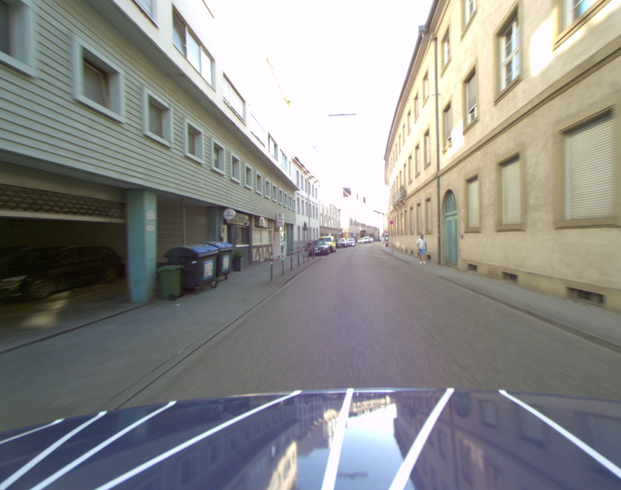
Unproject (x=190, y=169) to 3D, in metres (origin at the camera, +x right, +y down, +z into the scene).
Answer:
(-3.81, -2.51, 10.34)

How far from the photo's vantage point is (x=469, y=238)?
37.3 ft

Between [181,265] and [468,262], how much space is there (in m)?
10.5

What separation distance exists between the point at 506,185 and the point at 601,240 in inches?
162

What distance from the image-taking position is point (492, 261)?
30.8ft

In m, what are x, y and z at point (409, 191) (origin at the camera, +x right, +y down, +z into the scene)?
(8.39, -4.47, 23.56)

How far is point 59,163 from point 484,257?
1164cm

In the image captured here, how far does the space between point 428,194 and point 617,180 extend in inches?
521

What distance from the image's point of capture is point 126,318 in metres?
7.56

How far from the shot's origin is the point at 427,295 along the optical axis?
8.13 meters

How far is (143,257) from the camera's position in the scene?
27.8 feet

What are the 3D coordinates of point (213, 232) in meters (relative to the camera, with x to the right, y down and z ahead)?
(-3.88, -0.52, 12.96)

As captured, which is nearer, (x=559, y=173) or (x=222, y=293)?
(x=559, y=173)

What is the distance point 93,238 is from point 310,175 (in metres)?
26.8

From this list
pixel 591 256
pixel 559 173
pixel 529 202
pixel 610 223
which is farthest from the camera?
pixel 529 202

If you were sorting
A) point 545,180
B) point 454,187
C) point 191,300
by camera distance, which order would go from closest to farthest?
point 545,180
point 191,300
point 454,187

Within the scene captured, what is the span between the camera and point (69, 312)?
8.50 metres

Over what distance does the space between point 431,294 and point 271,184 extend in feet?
49.0

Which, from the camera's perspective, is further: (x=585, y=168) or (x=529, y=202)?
(x=529, y=202)

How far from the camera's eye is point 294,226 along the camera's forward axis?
99.2 feet

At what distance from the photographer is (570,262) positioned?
5.76m

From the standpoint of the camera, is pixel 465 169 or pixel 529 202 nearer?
pixel 529 202

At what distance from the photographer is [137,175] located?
7856 mm
